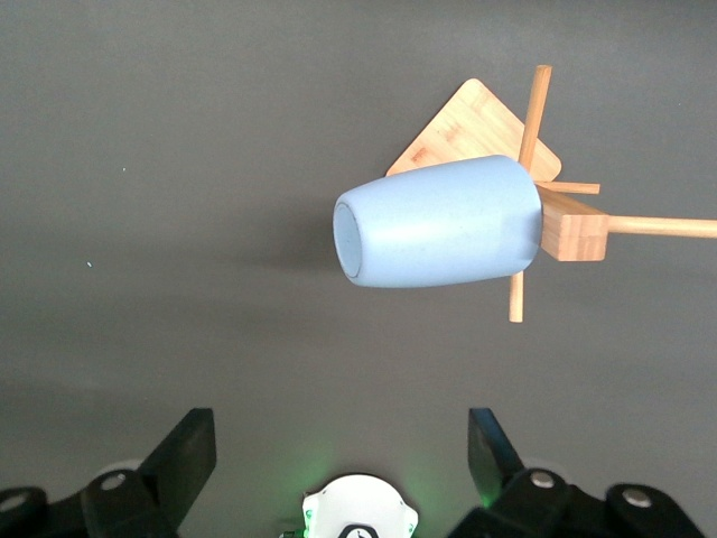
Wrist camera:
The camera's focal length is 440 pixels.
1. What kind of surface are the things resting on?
A plain grey surface
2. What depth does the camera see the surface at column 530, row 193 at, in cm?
24.5 cm
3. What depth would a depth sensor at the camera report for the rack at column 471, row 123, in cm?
51.4 cm
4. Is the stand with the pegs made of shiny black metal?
No, it looks like it's made of light-coloured wood.
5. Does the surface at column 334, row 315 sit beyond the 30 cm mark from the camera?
yes
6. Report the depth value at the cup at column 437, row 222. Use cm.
23.0 cm
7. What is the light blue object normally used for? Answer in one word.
Drinking
